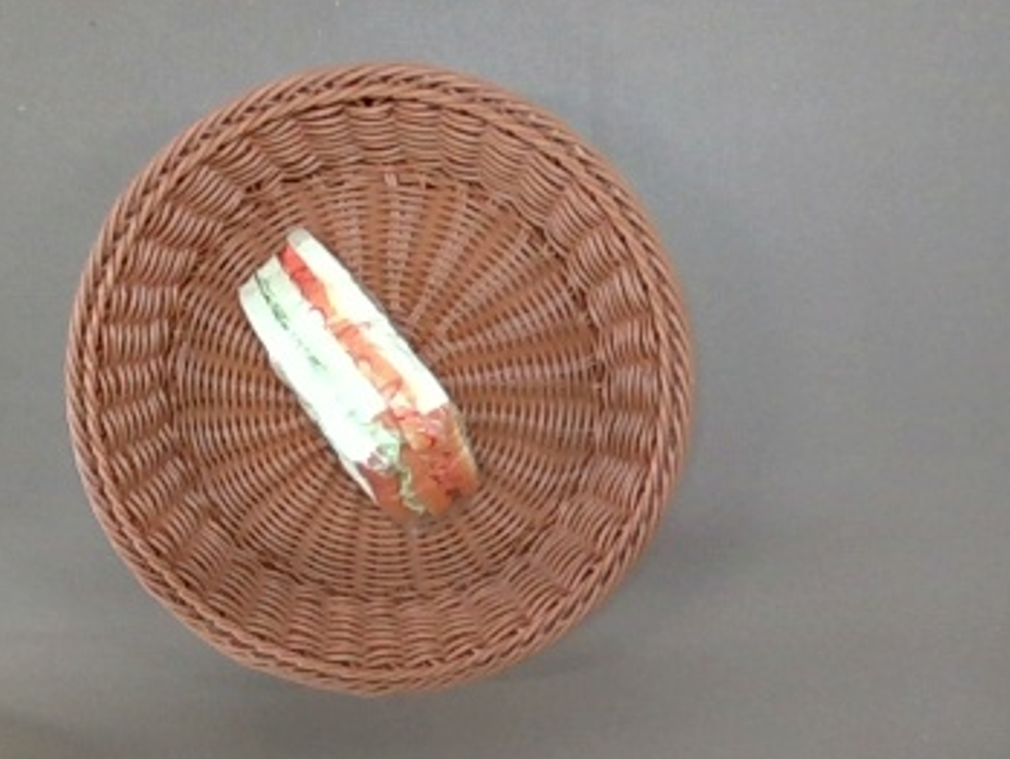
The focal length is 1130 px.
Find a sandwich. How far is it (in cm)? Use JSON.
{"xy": [357, 372], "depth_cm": 46.8}
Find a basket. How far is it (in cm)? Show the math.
Pixel: (177, 546)
Endpoints: (238, 99), (518, 659)
Apparent size = √((518 − 238)² + (659 − 99)²) = 626 px
True size ≈ 29.0 cm
Distance = focal length × true size / apparent size = 1130 × 29.0 / 626 = 52.3 cm
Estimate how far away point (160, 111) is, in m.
0.553
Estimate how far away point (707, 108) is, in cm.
54.9
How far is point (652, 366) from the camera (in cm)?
53.0
